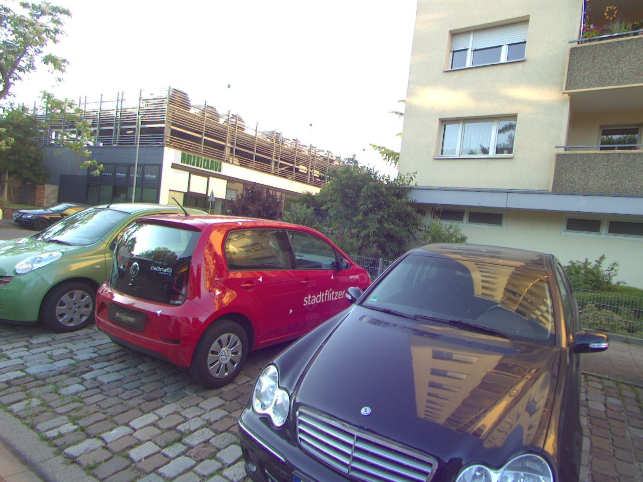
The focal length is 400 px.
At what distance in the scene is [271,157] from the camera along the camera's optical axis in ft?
121

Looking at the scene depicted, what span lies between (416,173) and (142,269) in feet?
35.3

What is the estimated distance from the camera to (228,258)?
3563mm

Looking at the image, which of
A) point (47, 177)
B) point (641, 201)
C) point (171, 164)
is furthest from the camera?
point (47, 177)

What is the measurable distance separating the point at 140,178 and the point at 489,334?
29.8 m

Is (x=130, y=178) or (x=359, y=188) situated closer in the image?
(x=359, y=188)

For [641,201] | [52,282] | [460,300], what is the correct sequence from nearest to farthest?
[460,300], [52,282], [641,201]

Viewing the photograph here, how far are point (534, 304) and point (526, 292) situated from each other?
0.41ft

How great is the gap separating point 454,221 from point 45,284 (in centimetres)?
1090

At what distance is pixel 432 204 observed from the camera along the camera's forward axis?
12.2 m

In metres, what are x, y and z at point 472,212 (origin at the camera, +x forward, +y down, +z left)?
(12.27, -0.87, -4.75)

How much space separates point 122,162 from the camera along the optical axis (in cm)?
3068

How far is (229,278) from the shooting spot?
363 centimetres

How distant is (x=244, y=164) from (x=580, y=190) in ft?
90.9

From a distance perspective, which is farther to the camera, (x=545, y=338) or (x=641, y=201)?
(x=641, y=201)

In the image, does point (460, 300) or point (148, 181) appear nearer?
point (460, 300)

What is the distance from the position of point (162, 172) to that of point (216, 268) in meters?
27.0

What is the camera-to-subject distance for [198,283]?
11.2 ft

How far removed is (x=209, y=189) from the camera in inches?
1237

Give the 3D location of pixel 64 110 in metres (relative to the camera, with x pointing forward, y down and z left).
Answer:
(23.36, -7.02, 14.34)

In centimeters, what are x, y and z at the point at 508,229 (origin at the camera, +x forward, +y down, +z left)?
(1154, -35, -558)

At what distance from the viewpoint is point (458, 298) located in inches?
153

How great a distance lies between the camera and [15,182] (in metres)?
35.0
